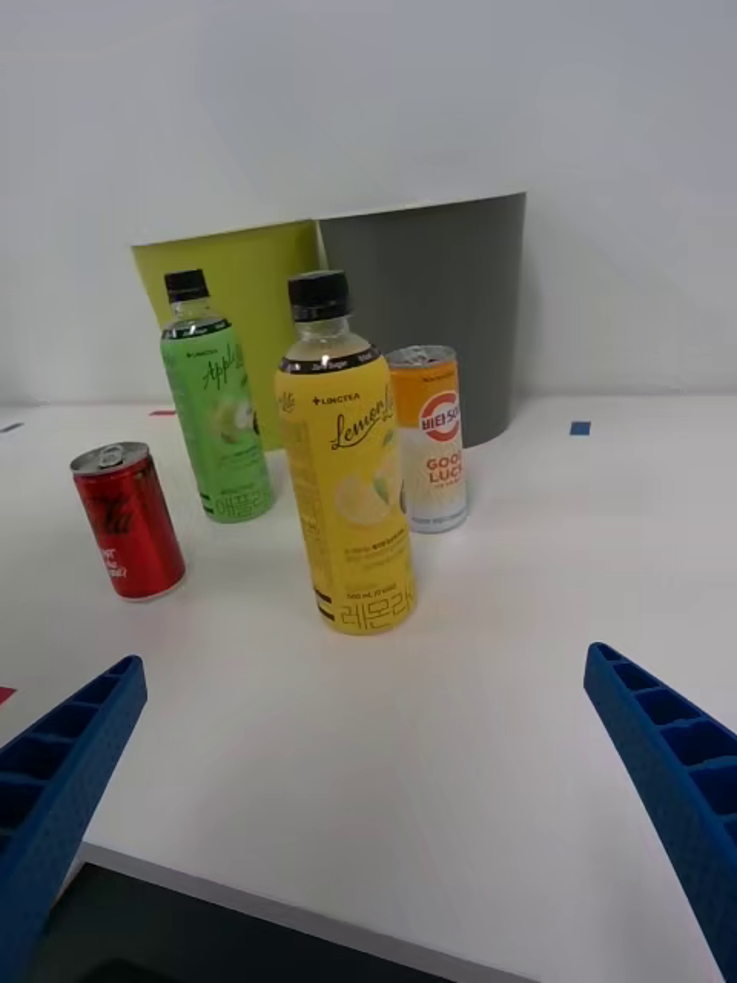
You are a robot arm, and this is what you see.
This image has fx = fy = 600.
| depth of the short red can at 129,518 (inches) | 15.9 |
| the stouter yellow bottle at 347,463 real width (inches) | 2.4 |
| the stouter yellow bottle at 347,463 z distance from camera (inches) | 12.4 |
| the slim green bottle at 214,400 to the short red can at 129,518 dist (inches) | 4.8 |
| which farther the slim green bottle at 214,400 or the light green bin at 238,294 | light green bin |
